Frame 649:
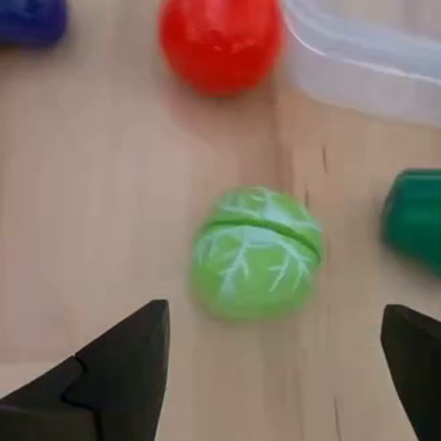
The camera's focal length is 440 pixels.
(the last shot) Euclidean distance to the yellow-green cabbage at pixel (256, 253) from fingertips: 1.8 inches
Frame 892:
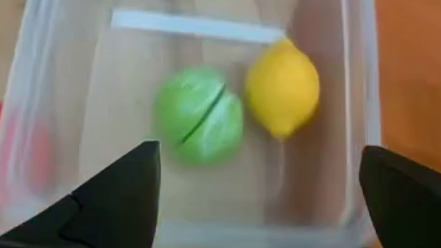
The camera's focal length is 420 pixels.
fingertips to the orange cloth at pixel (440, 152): 8.0 inches
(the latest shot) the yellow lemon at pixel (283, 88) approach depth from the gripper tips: 4.7 inches
